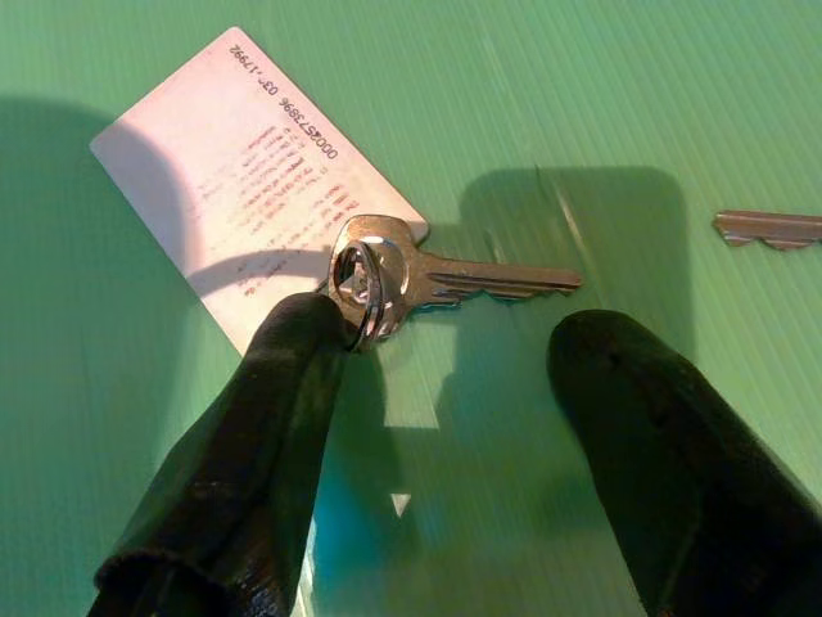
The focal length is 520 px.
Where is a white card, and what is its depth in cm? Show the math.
Pixel: (244, 180)
Edge pixels: (165, 251), (334, 127)
Size in pixels = √((334 - 165)² + (251 - 127)²) = 210 px
Physical size ≈ 4.9 cm
Depth = focal length · physical size / size in pixels = 520 · 4.9 / 210 = 12.1 cm
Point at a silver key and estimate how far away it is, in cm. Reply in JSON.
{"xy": [375, 247], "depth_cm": 10.8}
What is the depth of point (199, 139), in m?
0.127
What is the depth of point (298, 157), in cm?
12.2
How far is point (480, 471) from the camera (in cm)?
10.1
